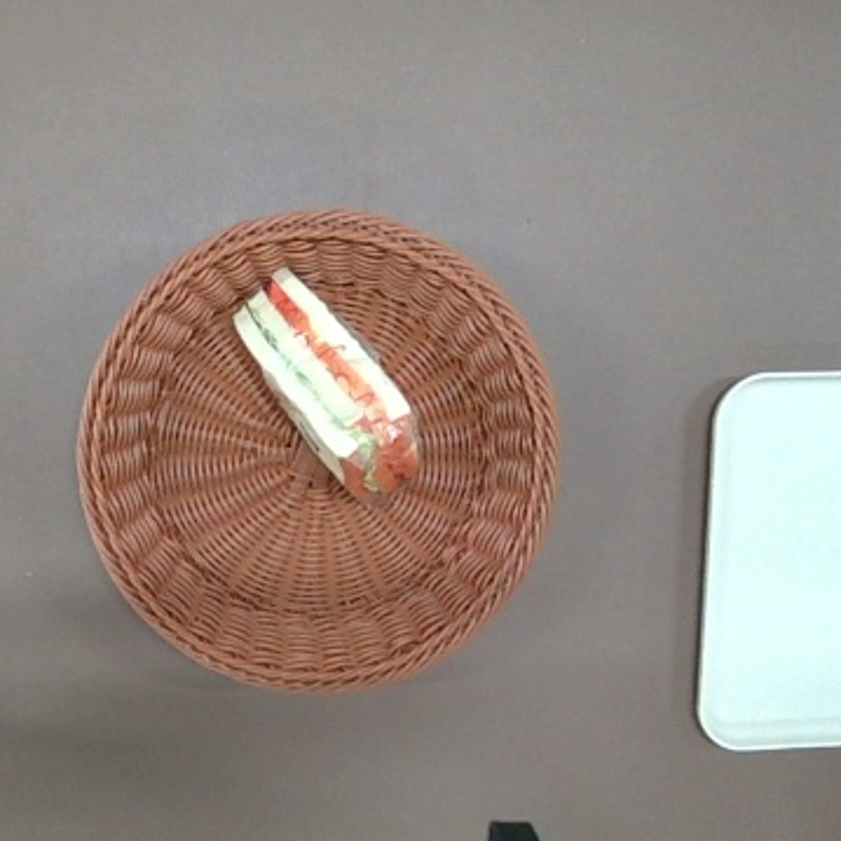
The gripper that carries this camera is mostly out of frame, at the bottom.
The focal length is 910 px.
Estimate the camera's range to the basket @ 221,570. 24.0 inches
Looking at the image, is the basket @ 221,570 situated on the gripper's left or right? Left
